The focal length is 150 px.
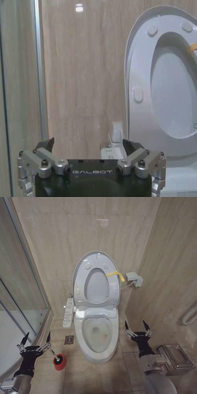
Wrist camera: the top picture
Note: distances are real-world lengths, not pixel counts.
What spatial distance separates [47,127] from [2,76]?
441 millimetres

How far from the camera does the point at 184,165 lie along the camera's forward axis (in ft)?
1.758

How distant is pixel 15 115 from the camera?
0.501 metres

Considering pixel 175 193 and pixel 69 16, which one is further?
pixel 69 16

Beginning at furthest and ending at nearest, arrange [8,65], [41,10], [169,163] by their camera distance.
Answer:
[41,10]
[169,163]
[8,65]

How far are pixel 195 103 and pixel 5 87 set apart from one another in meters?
0.694

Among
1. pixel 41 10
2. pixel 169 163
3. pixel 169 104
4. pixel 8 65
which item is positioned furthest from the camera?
pixel 41 10

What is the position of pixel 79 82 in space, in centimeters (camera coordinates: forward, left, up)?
(82.9, 11.3, 7.2)

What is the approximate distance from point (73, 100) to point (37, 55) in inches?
10.73

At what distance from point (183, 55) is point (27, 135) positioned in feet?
2.369

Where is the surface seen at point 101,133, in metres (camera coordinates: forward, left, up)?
(0.839, -0.012, -0.153)

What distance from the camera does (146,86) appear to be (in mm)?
546

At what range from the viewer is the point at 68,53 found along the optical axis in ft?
2.697

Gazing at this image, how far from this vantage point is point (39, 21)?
0.766 m

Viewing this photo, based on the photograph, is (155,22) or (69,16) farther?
(69,16)

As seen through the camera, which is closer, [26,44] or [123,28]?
[26,44]

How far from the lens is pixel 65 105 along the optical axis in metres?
0.820

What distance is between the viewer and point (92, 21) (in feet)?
2.732

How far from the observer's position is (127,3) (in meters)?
0.850

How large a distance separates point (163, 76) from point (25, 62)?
0.609m

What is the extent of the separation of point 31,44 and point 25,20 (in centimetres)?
9.1

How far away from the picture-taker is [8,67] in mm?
456

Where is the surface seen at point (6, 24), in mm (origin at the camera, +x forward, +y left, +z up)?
(470, 323, 196)
